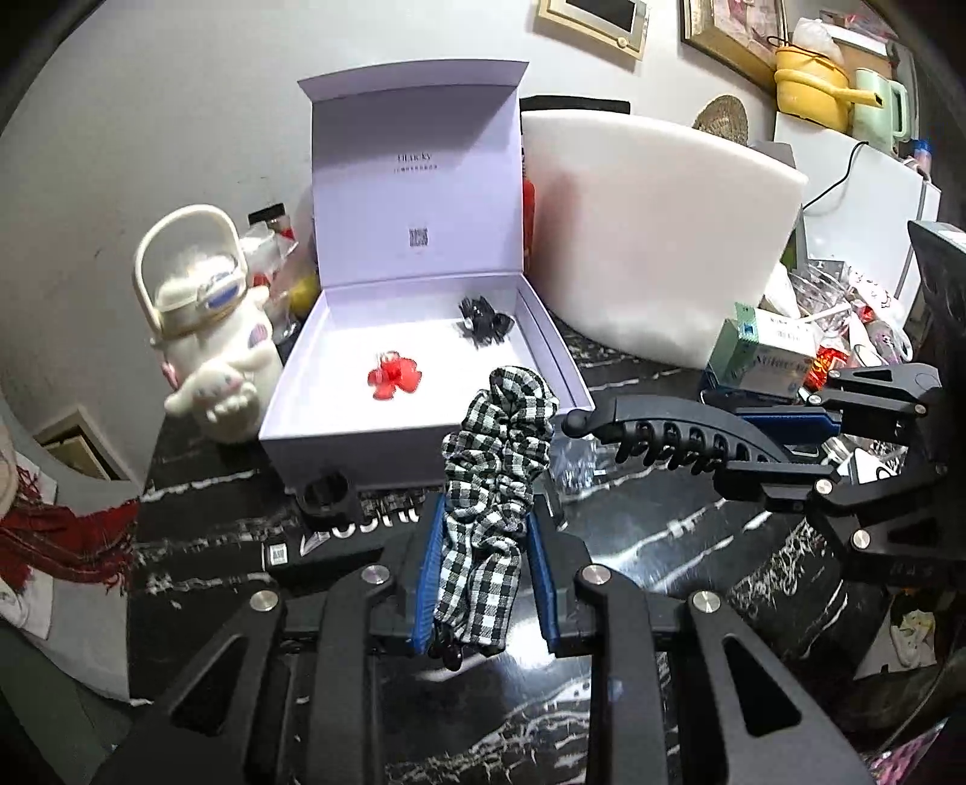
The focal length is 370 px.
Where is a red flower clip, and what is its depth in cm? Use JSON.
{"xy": [397, 372], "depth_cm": 32.6}
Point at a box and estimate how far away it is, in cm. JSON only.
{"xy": [762, 352], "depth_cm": 28.8}
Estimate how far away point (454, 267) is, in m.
0.378
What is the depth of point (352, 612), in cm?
6.7
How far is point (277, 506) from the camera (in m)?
0.238
